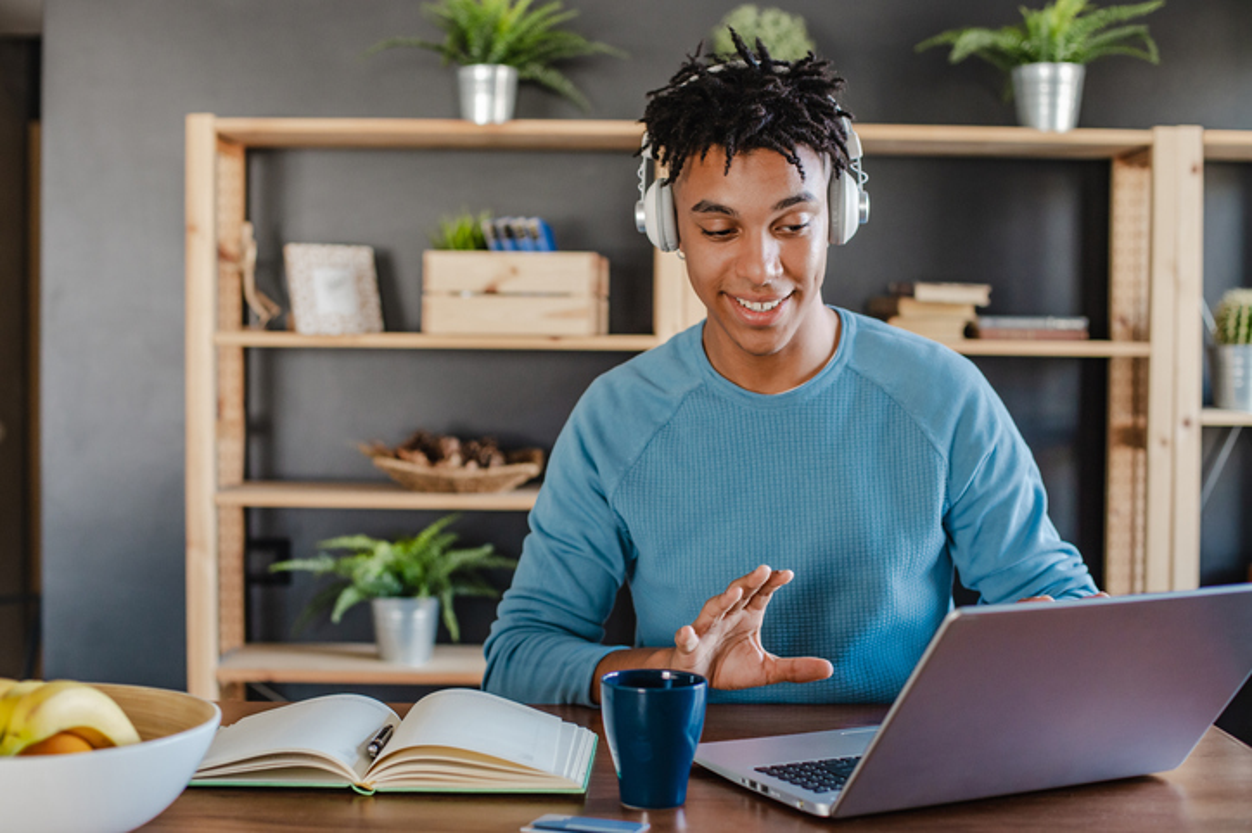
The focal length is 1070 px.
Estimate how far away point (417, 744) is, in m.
0.808
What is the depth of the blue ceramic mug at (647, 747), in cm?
74.4
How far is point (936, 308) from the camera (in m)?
2.502
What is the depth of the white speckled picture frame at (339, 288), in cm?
258.2
